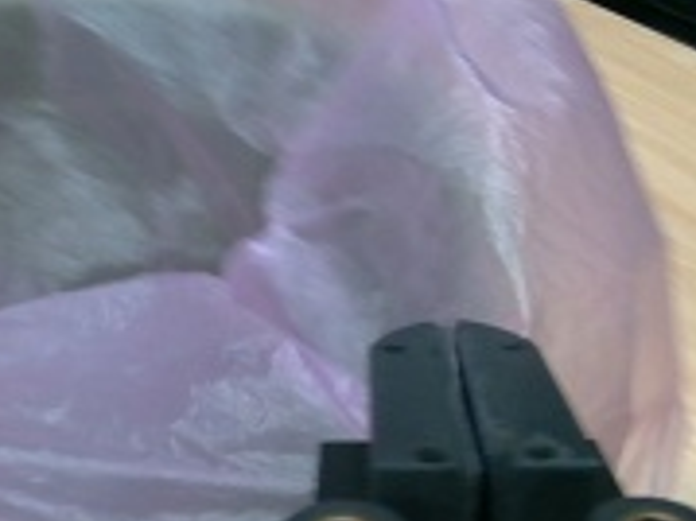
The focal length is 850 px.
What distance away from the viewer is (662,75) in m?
0.556

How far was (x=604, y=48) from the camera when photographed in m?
0.586

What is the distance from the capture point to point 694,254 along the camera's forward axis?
42.7 cm

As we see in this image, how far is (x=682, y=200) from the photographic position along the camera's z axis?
0.459 m

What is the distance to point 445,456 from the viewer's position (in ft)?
0.255

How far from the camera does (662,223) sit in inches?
17.59

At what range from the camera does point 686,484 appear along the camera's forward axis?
1.072 ft
